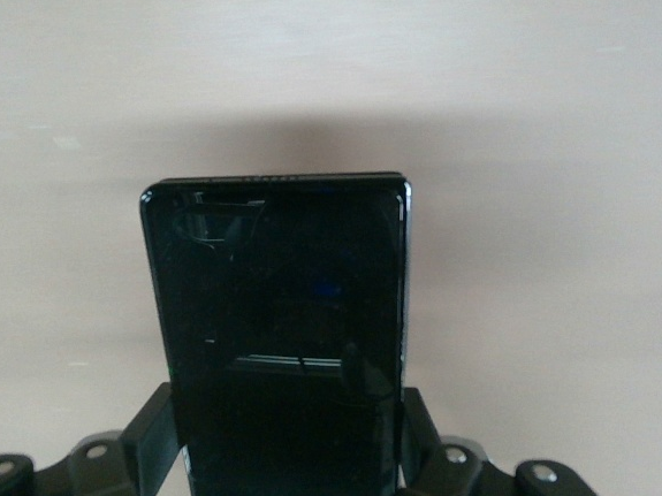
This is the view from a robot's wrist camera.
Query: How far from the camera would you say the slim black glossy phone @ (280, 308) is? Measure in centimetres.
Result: Maybe 12.1 centimetres.
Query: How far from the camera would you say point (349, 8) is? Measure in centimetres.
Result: About 16.9 centimetres.
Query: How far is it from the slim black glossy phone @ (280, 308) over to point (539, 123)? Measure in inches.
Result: About 5.3 inches.
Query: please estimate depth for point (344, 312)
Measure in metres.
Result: About 0.120 metres from the camera.
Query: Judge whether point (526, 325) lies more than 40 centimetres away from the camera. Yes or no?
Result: No.
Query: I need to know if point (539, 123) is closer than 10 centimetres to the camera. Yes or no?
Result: No.
